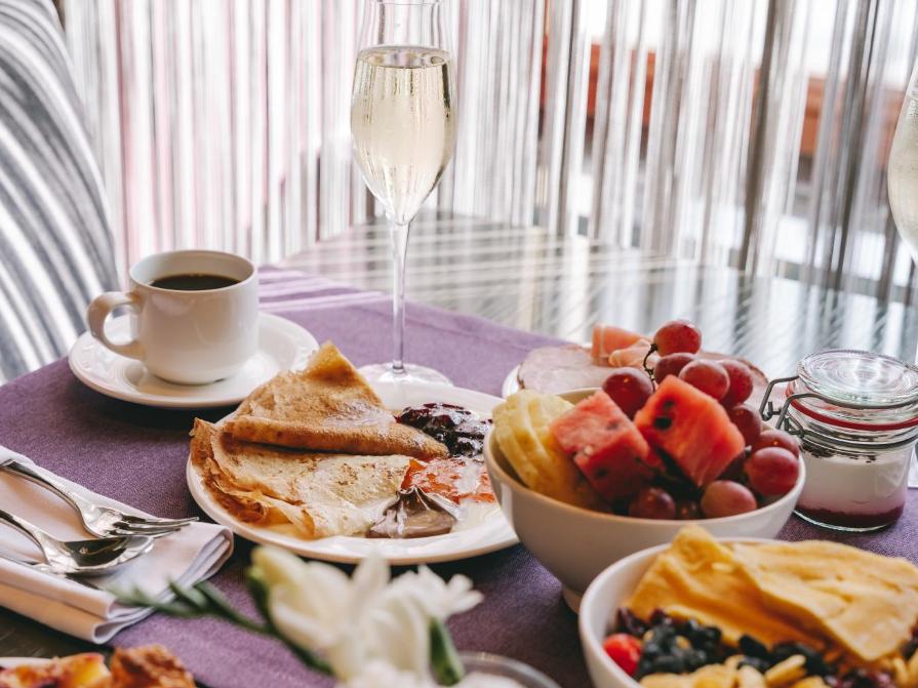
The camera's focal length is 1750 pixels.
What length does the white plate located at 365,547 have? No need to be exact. 18 cm.
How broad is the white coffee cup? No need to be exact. 10 cm.
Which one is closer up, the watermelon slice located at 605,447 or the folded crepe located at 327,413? The watermelon slice.
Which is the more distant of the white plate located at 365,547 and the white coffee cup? The white coffee cup.
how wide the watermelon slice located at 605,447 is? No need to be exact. 4 cm.
